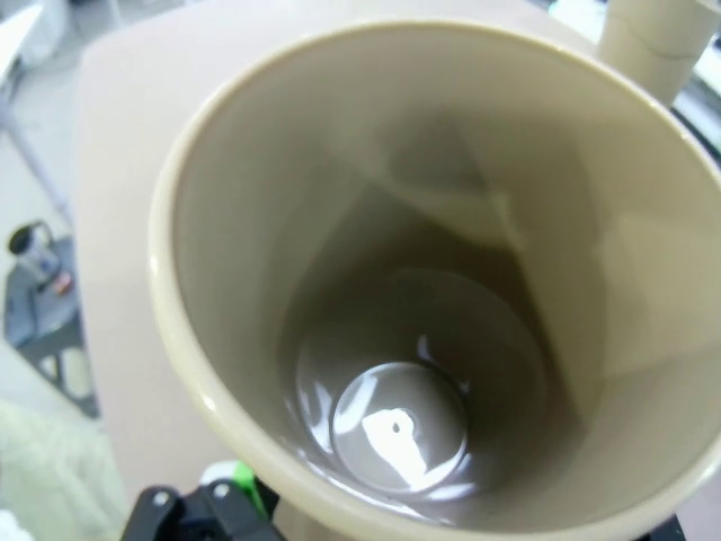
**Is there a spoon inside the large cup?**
No, there is no spoon in the cup.

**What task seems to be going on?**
Picking up or handling a cup.

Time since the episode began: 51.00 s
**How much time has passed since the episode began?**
51.00 s have passed since the episode began.

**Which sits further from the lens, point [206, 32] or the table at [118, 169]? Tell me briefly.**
Looks like point [206, 32].

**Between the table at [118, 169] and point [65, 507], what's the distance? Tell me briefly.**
About 29.3 centimetres, straight-line.

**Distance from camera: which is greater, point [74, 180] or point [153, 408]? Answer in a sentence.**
Point [74, 180] is deeper.

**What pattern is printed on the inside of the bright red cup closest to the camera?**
The cup is beige, with a plain inside.

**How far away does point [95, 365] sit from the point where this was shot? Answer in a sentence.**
Point [95, 365] sits about 18.7 centimetres away.

